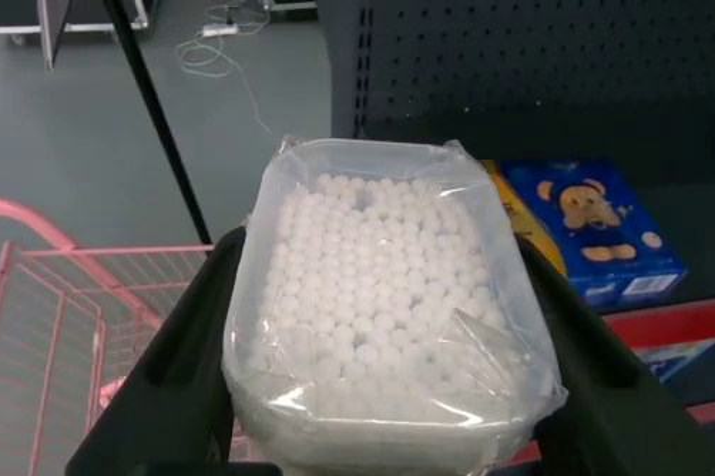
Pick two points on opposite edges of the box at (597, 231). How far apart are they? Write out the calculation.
Actual size ~ 16.7 cm
Endpoints: (527, 161), (663, 297)
Apparent size = sqrt((663 - 527)**2 + (297 - 161)**2) = 192 px
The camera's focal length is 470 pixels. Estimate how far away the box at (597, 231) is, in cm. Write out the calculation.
Distance = focal length * actual size / apparent size = 470 * 16.7 / 192 = 40.9 cm
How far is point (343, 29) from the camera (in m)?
0.482
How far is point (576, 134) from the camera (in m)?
0.571
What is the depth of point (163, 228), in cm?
167.5
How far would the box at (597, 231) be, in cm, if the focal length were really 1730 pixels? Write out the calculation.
Distance = focal length * actual size / apparent size = 1730 * 16.7 / 192 = 150.5 cm
